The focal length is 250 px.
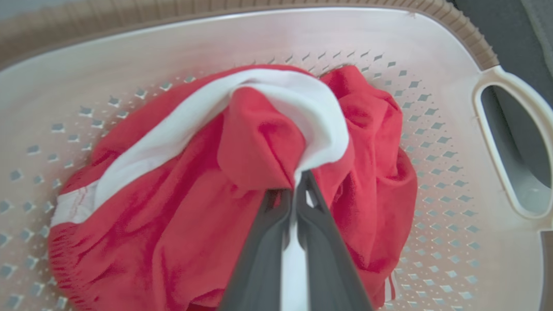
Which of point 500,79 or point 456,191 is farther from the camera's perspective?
point 456,191

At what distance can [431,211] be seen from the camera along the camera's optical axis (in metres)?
0.191

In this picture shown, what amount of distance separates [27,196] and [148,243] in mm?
58

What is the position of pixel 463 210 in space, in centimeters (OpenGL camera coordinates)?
(13.3, -4.0, -17.2)

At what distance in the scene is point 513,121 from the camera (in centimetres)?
29.4

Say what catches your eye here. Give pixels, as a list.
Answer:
- clothing [174,219]
- white basket handle [546,135]

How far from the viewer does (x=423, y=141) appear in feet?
0.585

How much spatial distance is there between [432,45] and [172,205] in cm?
16.7

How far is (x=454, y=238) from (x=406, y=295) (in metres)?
0.059

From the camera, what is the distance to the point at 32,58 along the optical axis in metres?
0.090

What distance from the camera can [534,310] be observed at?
132mm

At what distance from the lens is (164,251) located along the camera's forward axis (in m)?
0.132

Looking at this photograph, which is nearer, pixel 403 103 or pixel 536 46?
pixel 403 103

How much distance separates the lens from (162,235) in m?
0.133

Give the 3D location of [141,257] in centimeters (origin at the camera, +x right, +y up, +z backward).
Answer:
(-7.0, -5.3, -13.9)

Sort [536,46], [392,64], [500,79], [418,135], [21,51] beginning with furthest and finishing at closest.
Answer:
[536,46] → [418,135] → [392,64] → [500,79] → [21,51]

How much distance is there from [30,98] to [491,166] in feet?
0.787

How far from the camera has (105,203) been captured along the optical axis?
0.129 metres
